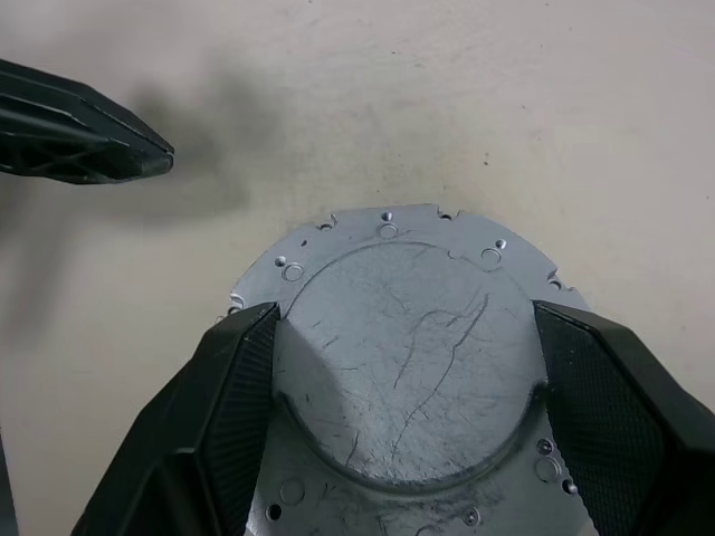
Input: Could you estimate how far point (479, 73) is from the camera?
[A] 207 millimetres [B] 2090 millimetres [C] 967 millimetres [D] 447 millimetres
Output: [A] 207 millimetres
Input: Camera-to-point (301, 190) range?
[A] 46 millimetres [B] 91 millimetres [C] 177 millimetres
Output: [C] 177 millimetres
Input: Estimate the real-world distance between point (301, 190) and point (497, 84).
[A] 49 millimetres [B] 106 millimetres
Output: [B] 106 millimetres
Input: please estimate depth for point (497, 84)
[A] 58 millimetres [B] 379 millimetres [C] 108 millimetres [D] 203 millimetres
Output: [D] 203 millimetres
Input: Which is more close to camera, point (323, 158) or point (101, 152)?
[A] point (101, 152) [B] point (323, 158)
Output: [A] point (101, 152)
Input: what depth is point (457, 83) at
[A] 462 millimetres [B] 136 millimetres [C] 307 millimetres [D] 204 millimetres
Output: [D] 204 millimetres
